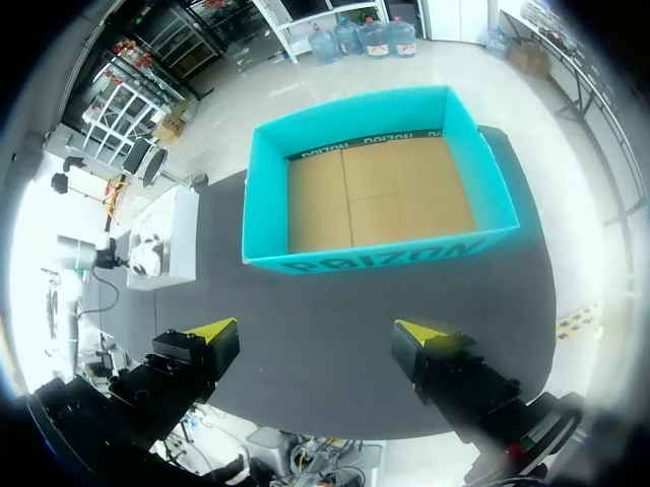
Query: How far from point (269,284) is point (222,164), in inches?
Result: roughly 70.5 in
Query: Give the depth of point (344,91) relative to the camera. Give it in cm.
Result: roughly 151.8 cm
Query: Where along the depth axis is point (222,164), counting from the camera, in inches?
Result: roughly 71.3 in
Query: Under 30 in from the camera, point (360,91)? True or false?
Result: false
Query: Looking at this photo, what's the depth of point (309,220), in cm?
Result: roughly 45.8 cm
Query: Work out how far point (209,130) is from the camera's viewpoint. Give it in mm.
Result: roughly 2106 mm
